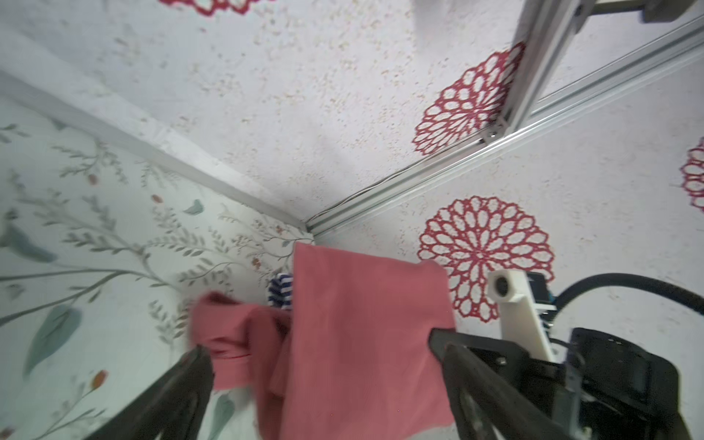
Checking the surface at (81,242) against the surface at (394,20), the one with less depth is the surface at (81,242).
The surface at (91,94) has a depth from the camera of 0.194 m.
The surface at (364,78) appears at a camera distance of 0.280 m.
